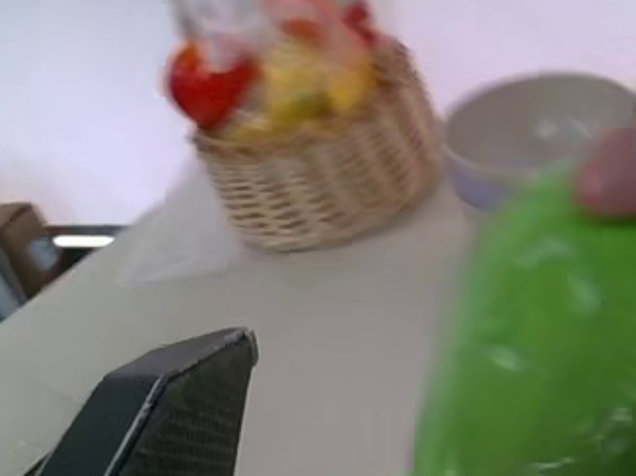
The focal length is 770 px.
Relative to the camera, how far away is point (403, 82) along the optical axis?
0.62 meters

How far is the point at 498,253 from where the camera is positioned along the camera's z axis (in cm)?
12.0

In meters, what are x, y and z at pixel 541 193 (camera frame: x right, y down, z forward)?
(0.037, -0.007, 0.124)

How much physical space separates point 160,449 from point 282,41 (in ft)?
1.83

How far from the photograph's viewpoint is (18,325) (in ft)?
2.26

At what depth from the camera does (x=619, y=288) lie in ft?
0.34

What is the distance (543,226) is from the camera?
0.378 feet

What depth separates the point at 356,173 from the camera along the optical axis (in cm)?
60.1

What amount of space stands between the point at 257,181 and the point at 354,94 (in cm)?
10.0

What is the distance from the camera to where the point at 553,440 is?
0.10m

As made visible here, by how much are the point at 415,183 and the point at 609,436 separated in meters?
0.54

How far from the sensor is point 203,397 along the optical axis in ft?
0.28

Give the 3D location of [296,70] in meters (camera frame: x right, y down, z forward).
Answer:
(-0.014, -0.125, 0.601)

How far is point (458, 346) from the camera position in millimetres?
115

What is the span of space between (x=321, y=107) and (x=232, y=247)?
0.15 meters

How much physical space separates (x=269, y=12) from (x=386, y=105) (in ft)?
0.37

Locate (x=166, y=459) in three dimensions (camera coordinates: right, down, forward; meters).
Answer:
(-0.014, 0.021, 0.074)

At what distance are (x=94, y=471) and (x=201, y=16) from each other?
608 millimetres
